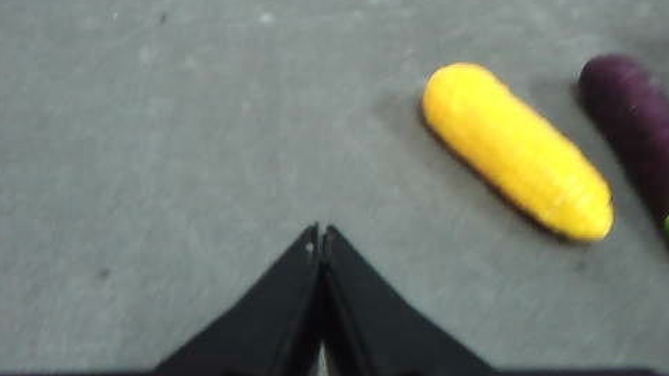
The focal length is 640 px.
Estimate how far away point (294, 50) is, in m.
0.454
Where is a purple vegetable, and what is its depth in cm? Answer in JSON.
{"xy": [625, 99], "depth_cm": 38.9}
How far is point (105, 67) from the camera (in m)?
0.407
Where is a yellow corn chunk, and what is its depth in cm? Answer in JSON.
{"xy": [487, 125], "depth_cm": 34.4}
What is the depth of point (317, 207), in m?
0.319
